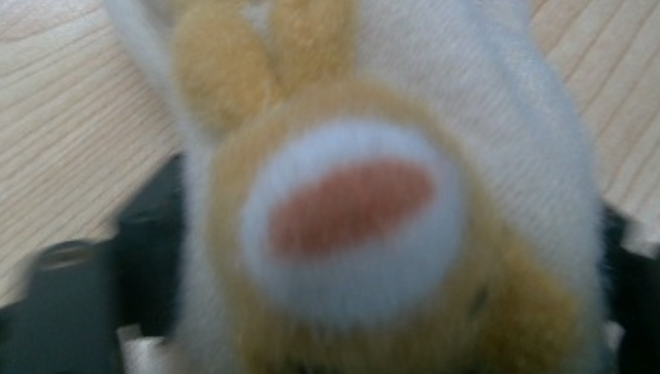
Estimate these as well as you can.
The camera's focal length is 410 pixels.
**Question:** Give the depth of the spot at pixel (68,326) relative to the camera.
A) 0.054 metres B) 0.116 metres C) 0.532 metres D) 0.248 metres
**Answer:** A

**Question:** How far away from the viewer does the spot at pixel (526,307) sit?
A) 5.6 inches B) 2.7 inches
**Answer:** B

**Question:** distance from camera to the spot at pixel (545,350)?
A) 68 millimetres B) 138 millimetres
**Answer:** A

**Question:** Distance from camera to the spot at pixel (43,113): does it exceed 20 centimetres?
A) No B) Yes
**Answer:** A

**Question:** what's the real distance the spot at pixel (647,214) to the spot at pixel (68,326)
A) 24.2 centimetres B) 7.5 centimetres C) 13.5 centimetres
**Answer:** C

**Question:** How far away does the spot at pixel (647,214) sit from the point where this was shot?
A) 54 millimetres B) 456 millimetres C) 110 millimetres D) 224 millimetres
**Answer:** C

